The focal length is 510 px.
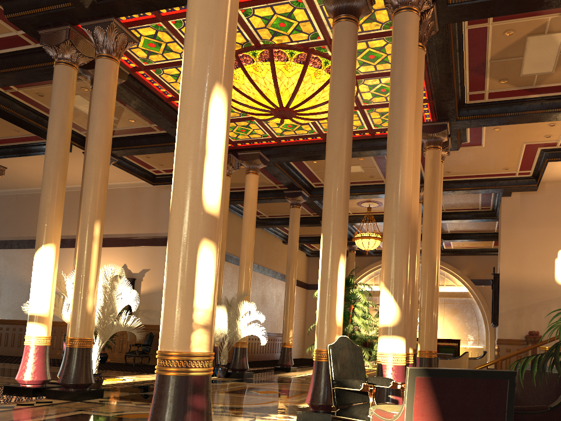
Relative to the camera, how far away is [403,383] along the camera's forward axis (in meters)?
4.59

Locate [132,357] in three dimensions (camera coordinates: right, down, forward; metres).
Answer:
(-4.95, 4.96, 16.89)

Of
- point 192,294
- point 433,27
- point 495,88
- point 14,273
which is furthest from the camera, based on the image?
point 14,273

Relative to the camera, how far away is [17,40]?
10.2 metres

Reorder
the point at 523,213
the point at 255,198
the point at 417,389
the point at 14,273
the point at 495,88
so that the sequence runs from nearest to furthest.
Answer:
1. the point at 417,389
2. the point at 495,88
3. the point at 255,198
4. the point at 523,213
5. the point at 14,273

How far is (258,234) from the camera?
76.0 ft

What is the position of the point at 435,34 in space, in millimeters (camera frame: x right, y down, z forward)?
(2401, -2734, 8360)

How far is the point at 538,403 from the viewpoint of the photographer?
11.5 ft

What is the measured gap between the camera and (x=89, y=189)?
323 inches

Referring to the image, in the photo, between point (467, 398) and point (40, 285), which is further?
point (40, 285)

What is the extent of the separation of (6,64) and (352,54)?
7.18 m

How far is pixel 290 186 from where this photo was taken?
1658 cm

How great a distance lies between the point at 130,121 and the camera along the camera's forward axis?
13289mm

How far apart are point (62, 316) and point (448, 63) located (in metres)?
7.74

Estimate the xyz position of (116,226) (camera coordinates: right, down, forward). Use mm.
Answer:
(-5754, 613, 18458)

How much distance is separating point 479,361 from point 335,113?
421 inches

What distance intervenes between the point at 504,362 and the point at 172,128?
11767mm

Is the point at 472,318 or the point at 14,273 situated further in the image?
the point at 472,318

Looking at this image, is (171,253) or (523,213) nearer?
(171,253)

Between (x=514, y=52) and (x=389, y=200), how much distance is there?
4.66 m

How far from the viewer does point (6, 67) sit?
422 inches

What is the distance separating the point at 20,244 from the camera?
1988cm

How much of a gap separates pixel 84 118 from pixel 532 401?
40.8 feet
